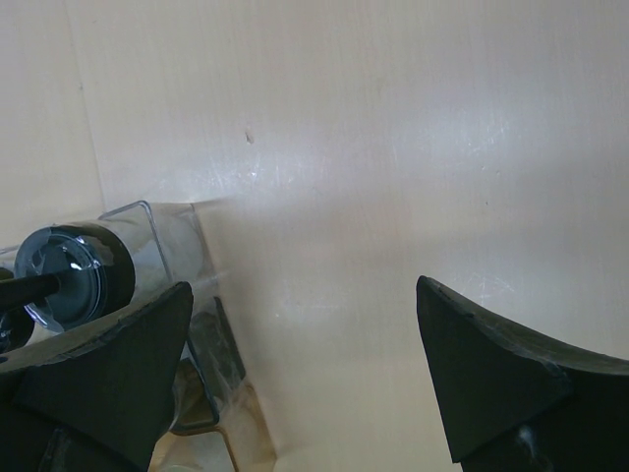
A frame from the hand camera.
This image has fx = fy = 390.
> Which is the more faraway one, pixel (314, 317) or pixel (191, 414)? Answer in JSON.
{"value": "pixel (314, 317)"}
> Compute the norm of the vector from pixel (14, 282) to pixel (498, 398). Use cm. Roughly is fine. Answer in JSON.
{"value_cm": 21}
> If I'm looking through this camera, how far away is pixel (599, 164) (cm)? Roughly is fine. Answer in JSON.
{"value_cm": 25}
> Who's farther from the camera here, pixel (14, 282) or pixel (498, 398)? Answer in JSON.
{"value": "pixel (14, 282)"}
